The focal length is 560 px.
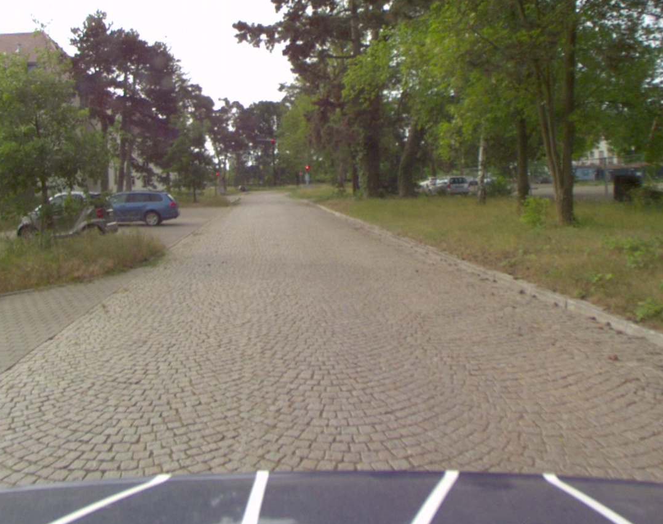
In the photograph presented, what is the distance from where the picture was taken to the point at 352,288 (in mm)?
8713

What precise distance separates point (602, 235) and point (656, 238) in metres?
0.88

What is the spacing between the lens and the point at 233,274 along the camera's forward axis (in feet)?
34.3

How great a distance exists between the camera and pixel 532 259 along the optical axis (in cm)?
980

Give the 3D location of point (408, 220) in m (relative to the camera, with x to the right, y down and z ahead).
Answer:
(2.29, -1.37, 18.03)

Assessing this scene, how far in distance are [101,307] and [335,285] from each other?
359 cm

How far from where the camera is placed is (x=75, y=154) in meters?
12.2

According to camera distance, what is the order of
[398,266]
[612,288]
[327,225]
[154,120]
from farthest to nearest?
[154,120] → [327,225] → [398,266] → [612,288]

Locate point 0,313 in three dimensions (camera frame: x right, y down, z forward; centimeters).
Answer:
(-471, 75, 755)

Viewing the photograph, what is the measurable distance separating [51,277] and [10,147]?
407 centimetres

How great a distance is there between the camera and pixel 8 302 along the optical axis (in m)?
8.09

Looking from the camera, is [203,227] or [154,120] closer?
[203,227]

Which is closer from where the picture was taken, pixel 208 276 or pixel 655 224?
pixel 208 276

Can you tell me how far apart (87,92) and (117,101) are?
820 centimetres

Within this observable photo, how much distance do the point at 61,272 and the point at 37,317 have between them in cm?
253

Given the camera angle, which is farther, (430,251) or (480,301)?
(430,251)

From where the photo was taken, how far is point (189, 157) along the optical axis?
43.9 m

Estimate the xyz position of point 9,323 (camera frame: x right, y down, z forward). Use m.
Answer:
(-4.21, 0.81, 6.96)

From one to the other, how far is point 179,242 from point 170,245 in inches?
29.9

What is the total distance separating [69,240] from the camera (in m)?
12.9

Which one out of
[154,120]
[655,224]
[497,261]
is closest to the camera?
[497,261]

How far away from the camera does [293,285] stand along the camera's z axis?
9.15 meters

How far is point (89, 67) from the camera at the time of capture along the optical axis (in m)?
48.3
